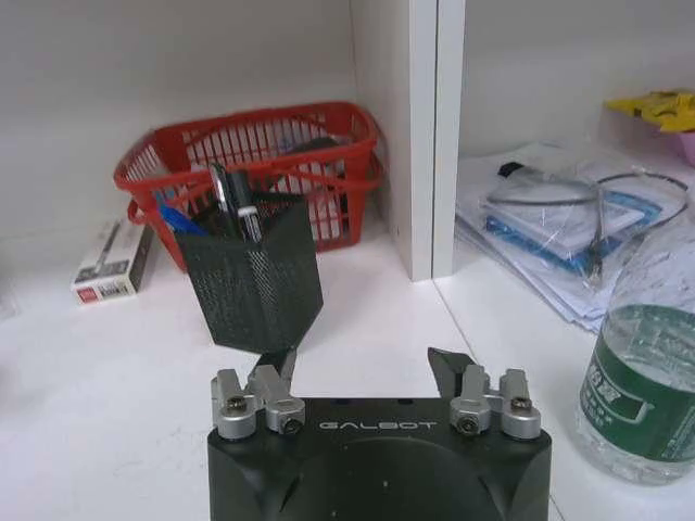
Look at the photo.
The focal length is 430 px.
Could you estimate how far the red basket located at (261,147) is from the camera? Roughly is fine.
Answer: Around 53 centimeters.
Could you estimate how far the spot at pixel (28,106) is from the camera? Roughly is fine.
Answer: Around 48 centimeters.
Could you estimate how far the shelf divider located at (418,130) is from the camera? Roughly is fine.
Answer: Around 32 centimeters.
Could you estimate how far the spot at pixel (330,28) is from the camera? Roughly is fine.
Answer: Around 48 centimeters.
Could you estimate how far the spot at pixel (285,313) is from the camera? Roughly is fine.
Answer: Around 31 centimeters.
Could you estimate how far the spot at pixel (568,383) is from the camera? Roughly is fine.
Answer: Around 29 centimeters.
